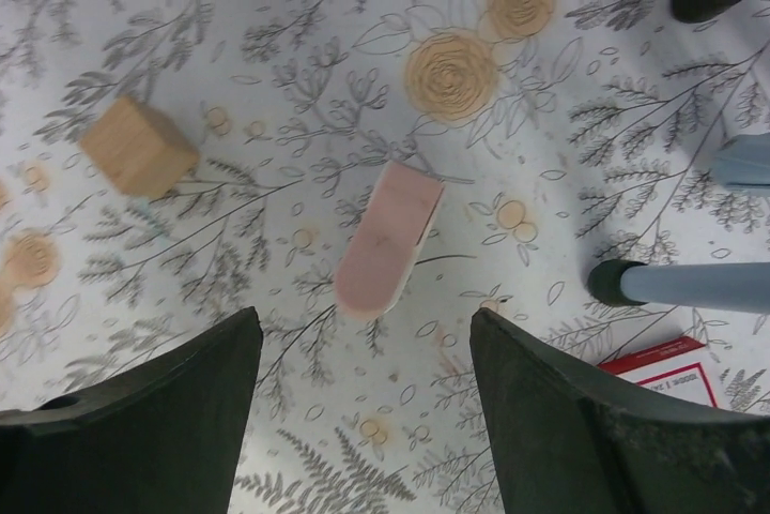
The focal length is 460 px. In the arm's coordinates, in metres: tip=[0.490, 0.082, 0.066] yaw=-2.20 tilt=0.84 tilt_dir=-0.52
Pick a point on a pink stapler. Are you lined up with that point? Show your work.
Pink stapler: at (395, 225)
Going straight down, the gripper lands at: (369, 313)
Offset right in the image ≈ 0.008 m
Offset up in the image ≈ 0.031 m
Image right, in the arm's axes = (cos(yaw), sin(yaw)) = (cos(-2.20), sin(-2.20)) = (-0.589, -0.808)
Image up, in the arm's axes = (-sin(yaw), cos(yaw)) = (0.808, -0.589)
Move = offset right × image right + offset up × image up = 0.008 × (-0.589, -0.808) + 0.031 × (0.808, -0.589) = (0.020, -0.025) m
Target = tip + move = (0.490, 0.082) + (0.020, -0.025) = (0.510, 0.057) m
Distance to move = √(0.020² + (-0.025)²) = 0.032 m
Lined up (within 0.02 m)? 0.032 ≥ 0.02, so no
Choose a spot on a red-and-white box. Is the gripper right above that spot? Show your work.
Red-and-white box: at (673, 368)
Going straight down, the gripper lands at: (369, 313)
Offset right in the image ≈ 0.117 m
Offset up in the image ≈ -0.027 m
Image right, in the arm's axes = (cos(yaw), sin(yaw)) = (cos(-2.20), sin(-2.20)) = (-0.589, -0.808)
Image up, in the arm's axes = (-sin(yaw), cos(yaw)) = (0.808, -0.589)
Move = offset right × image right + offset up × image up = 0.117 × (-0.589, -0.808) + (-0.027) × (0.808, -0.589) = (-0.091, -0.079) m
Target = tip + move = (0.490, 0.082) + (-0.091, -0.079) = (0.399, 0.003) m
Distance to move = √((-0.091)² + (-0.079)²) = 0.121 m
Lined up (within 0.02 m)? 0.121 ≥ 0.02, so no
